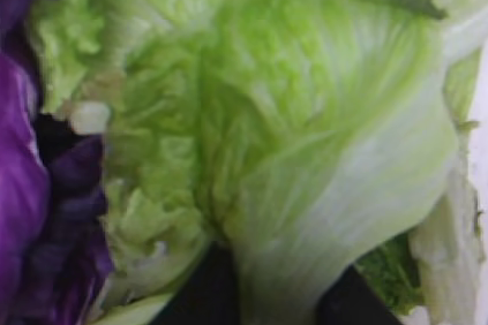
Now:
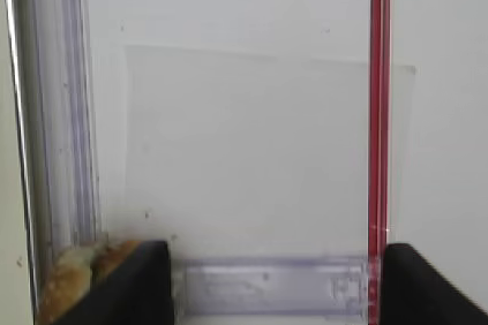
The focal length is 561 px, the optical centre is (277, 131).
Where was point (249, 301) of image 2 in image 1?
out of view
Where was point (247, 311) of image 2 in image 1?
out of view
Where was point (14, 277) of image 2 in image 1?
out of view
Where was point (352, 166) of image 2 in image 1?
out of view
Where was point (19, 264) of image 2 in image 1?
out of view
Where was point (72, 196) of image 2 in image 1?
out of view
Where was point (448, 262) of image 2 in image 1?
out of view
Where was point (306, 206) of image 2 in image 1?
out of view
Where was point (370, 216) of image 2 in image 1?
out of view
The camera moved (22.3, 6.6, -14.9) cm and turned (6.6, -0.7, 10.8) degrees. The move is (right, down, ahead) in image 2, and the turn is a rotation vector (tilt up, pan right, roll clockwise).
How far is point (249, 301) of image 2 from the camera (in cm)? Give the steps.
Match in image 1: out of view, so can't triangulate
Depth by eye ≈ 32.3 cm
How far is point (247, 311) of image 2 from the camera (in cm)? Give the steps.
Match in image 1: out of view, so can't triangulate
Depth by eye ≈ 32.4 cm
